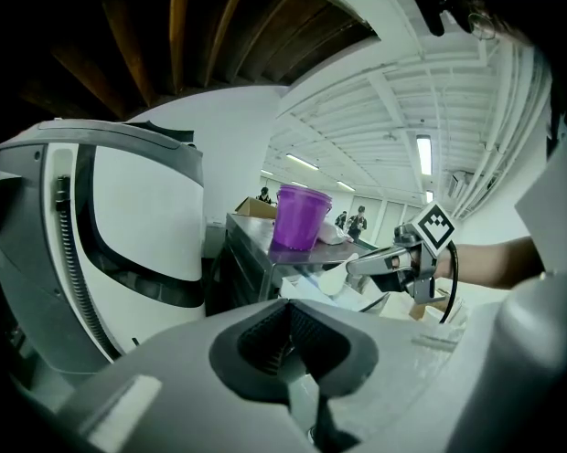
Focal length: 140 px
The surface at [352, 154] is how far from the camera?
It's about 3.10 m away.
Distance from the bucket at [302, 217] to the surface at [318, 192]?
Best guess: 0.08 m.
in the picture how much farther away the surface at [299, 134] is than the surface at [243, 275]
Depth difference is 2.42 m.
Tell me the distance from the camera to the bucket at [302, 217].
Maybe 0.37 m.
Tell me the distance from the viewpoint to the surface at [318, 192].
0.35 m from the camera.
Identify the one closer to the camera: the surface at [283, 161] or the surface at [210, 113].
The surface at [210, 113] is nearer.
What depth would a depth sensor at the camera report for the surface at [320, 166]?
Roughly 4.47 m.
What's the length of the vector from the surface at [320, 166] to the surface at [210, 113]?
Roughly 4.03 m.
